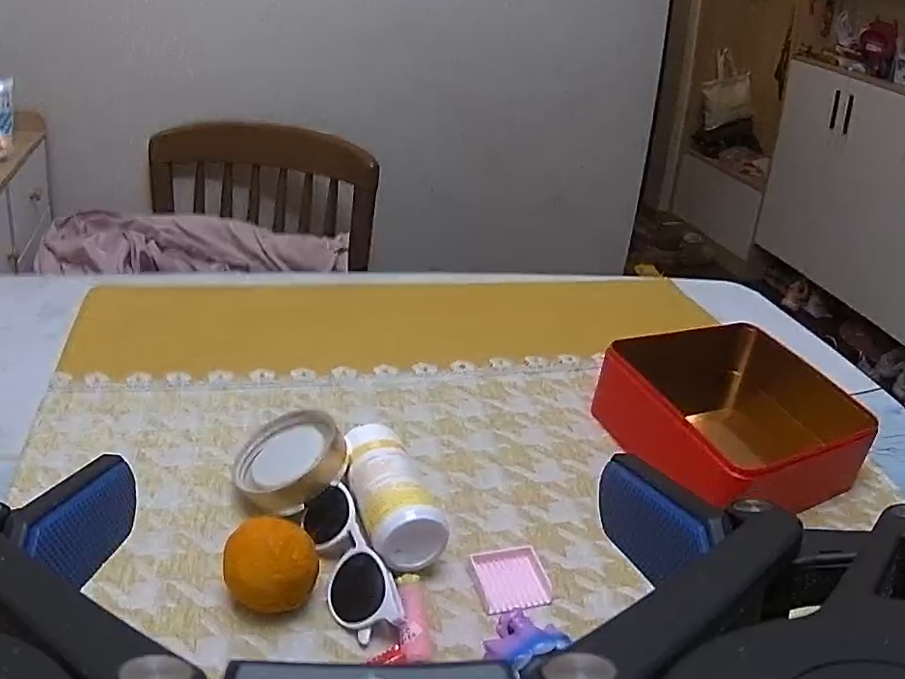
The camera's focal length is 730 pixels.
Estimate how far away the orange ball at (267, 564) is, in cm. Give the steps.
Real size: about 5.2 cm
Edge pixels: (222, 553), (316, 577)
Size in the image = sqrt((316 - 222)^2 + (577 - 553)^2) = 97 px
Depth = focal length * real size / size in the image = 730 * 5.2 / 97 = 39.1 cm
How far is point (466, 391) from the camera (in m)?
0.601
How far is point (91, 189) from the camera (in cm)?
132.7
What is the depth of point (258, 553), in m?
0.362
